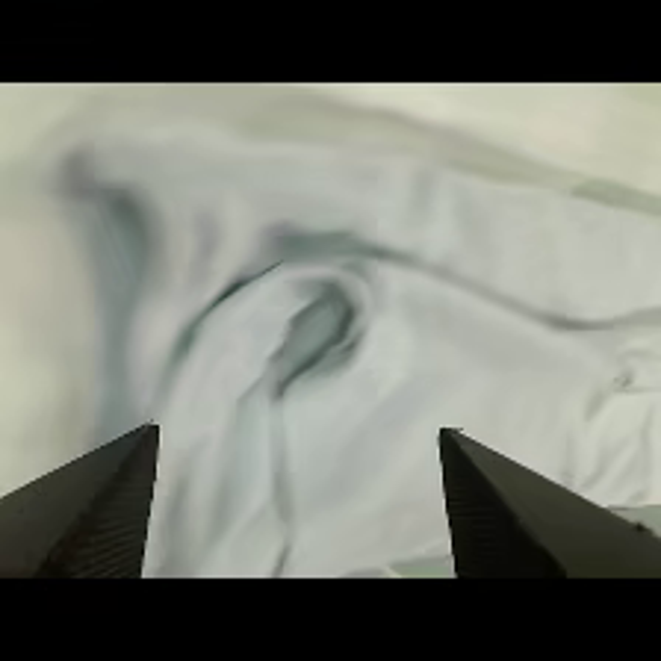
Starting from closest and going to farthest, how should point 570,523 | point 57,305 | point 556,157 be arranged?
1. point 570,523
2. point 57,305
3. point 556,157

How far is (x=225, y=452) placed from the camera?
0.890 ft

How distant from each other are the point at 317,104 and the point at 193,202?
0.163 ft

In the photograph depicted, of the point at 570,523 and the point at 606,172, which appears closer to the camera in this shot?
the point at 570,523

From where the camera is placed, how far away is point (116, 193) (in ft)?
0.67

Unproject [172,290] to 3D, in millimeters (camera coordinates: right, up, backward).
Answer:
(-44, 17, -229)

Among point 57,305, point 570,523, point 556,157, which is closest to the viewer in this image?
point 570,523

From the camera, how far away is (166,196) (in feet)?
0.70

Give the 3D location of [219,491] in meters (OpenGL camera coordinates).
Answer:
(-0.035, -0.059, -0.279)

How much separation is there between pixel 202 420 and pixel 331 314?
62 millimetres

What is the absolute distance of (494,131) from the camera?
26.4 cm

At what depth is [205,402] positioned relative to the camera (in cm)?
25.5

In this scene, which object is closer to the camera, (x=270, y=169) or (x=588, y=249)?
(x=270, y=169)

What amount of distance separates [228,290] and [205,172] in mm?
42

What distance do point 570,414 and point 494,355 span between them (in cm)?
8.2

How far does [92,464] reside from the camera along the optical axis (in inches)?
3.92

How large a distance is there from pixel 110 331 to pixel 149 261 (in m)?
0.03

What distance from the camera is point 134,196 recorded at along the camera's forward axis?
207 mm

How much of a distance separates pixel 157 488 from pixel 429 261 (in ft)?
0.44

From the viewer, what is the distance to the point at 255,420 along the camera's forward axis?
0.27 meters

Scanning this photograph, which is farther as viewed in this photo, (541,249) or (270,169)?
(541,249)

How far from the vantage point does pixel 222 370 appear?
253mm

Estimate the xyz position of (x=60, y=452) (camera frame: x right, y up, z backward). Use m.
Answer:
(-0.082, -0.037, -0.234)
